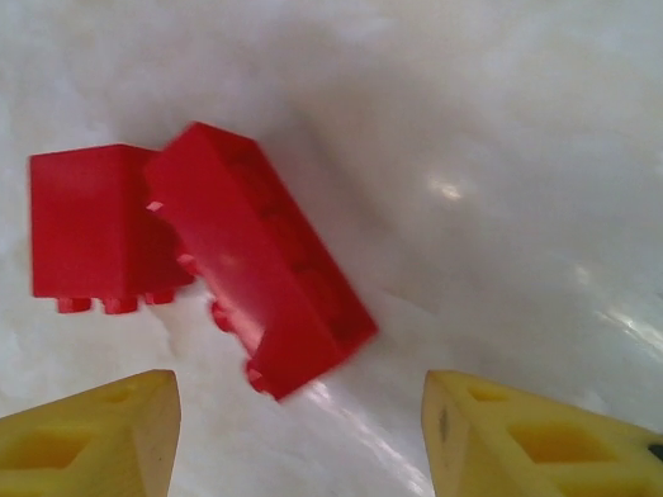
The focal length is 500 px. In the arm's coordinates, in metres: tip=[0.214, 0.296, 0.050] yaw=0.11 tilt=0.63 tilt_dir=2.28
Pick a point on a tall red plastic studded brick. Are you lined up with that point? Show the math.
Tall red plastic studded brick: pixel (299, 321)
Spot straight below the gripper: (318, 382)
Offset right in the picture ~ -0.004 m
Offset up in the picture ~ 0.012 m
Picture right, in the arm's axes = (cos(yaw), sin(yaw)) = (cos(0.11), sin(0.11)) = (0.994, 0.110)
Picture up, in the arm's axes = (-sin(yaw), cos(yaw)) = (-0.110, 0.994)
Move = offset right * picture right + offset up * picture up = -0.004 * (0.994, 0.110) + 0.012 * (-0.110, 0.994) = (-0.005, 0.011) m
Target = tip + move = (0.214, 0.296) + (-0.005, 0.011) = (0.209, 0.307) m
Distance to move = sqrt((-0.005)**2 + 0.011**2) = 0.012 m
Lined up (within 0.02 m)? 0.012 < 0.02, so yes
